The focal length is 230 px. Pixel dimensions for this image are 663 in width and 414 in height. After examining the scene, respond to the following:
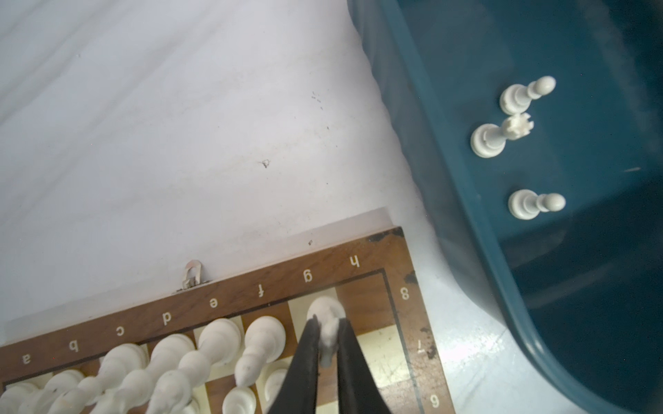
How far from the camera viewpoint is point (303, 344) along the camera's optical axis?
79 mm

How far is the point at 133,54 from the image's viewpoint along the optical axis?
0.150m

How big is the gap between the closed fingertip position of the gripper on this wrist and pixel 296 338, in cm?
3.3

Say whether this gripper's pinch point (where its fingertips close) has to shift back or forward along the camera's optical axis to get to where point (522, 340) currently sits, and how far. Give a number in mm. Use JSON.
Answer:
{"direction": "back", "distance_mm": 24}

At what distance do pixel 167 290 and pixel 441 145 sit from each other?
0.524ft

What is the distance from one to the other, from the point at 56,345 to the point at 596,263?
296 millimetres

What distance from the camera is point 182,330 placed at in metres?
0.121

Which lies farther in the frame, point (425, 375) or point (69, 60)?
point (69, 60)

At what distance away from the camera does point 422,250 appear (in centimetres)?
13.7

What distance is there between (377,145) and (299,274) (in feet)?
0.274

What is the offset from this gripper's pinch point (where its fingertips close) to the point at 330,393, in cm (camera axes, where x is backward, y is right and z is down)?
(-2.3, 0.2, 4.0)

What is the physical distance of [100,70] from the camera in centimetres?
14.9

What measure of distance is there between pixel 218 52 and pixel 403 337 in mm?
191

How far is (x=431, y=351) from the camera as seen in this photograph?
11.8 centimetres

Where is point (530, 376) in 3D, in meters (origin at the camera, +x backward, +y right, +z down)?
(-0.131, 0.114, 0.092)

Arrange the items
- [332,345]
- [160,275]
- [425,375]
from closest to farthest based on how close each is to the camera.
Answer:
[332,345] → [425,375] → [160,275]

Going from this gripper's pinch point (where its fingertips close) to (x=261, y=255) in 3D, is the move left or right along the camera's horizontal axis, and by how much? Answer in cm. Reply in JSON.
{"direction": "left", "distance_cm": 3.9}

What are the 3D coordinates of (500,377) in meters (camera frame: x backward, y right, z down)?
(-0.131, 0.097, 0.093)

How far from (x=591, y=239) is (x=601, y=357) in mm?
69

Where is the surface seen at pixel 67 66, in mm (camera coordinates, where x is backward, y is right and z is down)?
(-150, -169, -81)

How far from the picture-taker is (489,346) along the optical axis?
13.2cm

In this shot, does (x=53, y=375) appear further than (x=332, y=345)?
Yes

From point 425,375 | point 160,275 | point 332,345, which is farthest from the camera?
point 160,275

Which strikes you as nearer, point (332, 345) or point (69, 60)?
point (332, 345)

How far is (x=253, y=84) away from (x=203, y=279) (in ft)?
0.379

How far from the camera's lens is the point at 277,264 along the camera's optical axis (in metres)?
0.123

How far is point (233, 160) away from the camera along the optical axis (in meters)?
0.143
